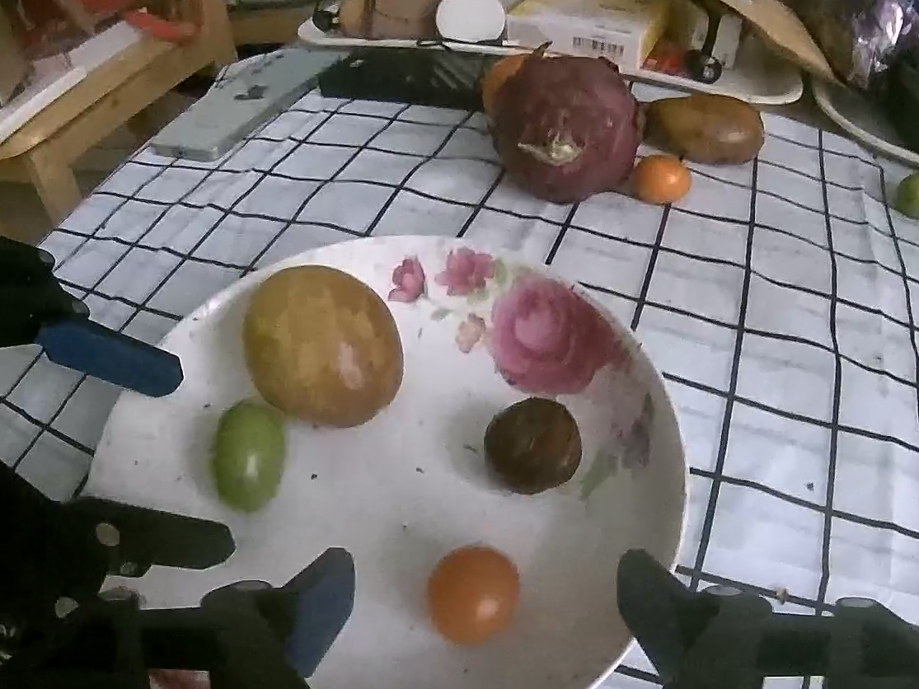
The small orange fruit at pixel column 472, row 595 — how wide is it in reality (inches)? 1.0 inches.
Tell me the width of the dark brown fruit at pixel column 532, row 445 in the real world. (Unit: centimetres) 3.1 centimetres.
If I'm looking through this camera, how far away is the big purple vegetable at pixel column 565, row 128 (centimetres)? 26.5 centimetres.
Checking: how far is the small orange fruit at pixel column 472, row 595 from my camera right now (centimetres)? 16.6 centimetres.
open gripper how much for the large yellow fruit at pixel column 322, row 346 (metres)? 0.055 metres.
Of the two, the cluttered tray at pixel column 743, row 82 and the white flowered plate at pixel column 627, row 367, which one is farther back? The cluttered tray.
